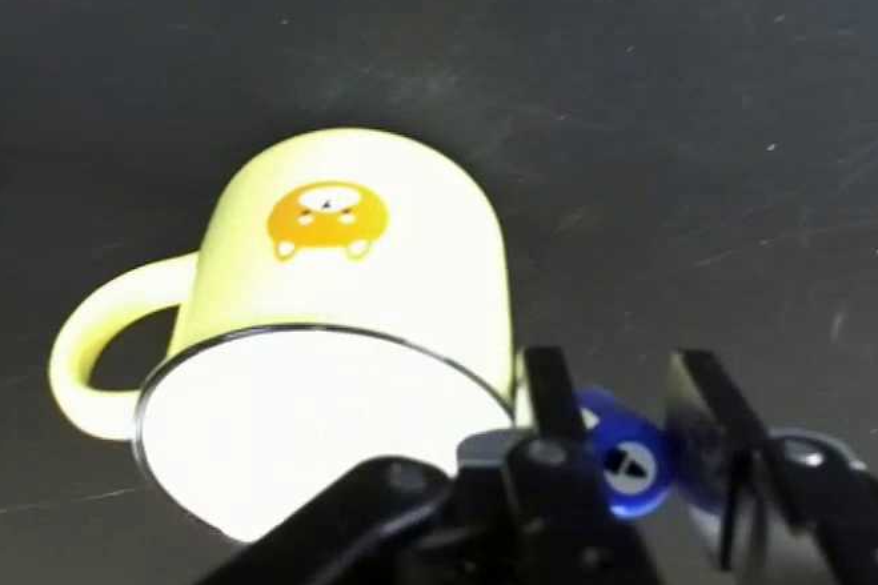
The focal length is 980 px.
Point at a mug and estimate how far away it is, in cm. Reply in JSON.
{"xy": [340, 356], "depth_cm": 20.7}
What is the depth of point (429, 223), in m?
0.243
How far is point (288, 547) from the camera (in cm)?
10.7
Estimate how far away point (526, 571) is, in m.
0.101
